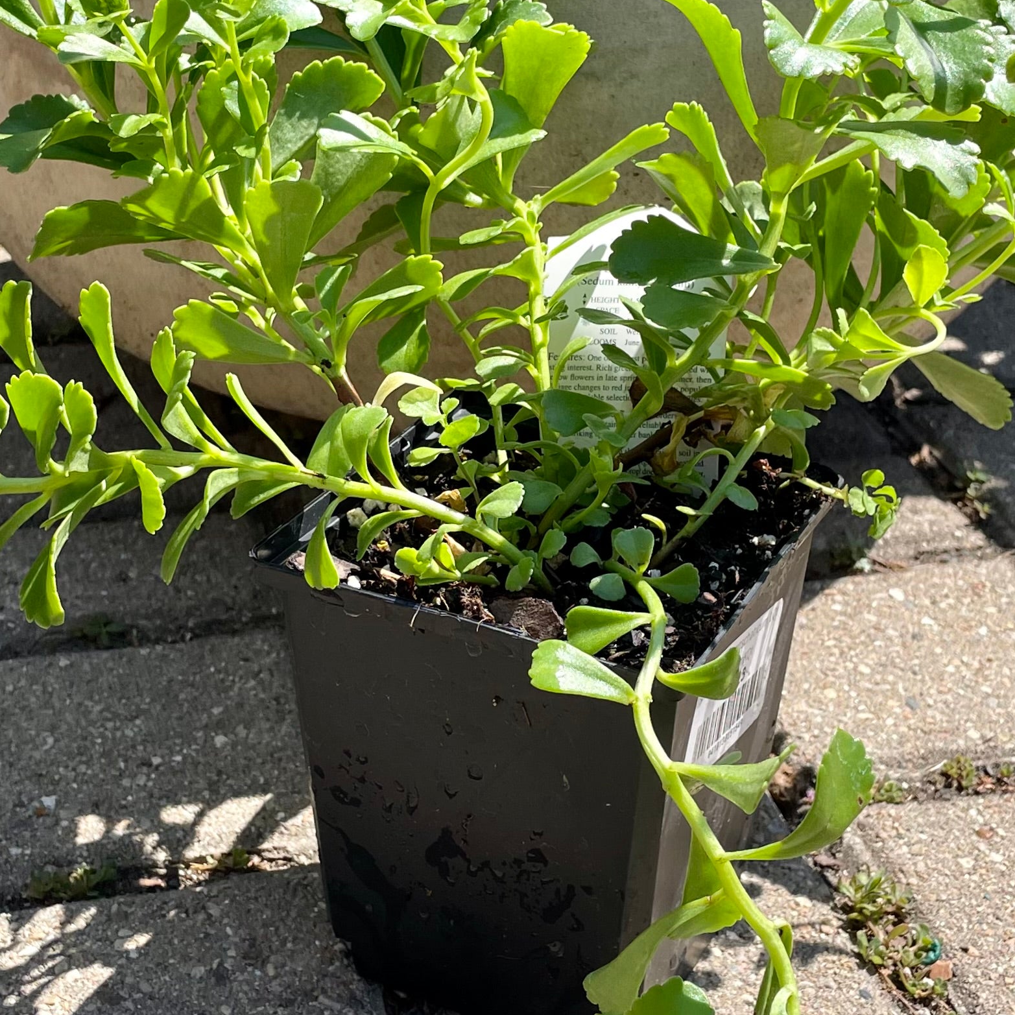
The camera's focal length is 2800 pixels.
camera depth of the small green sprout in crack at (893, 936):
83.7 cm.
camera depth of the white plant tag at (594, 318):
77.4 cm.
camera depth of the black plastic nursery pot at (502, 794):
76.7 cm.
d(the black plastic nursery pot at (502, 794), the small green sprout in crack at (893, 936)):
14.6 cm.
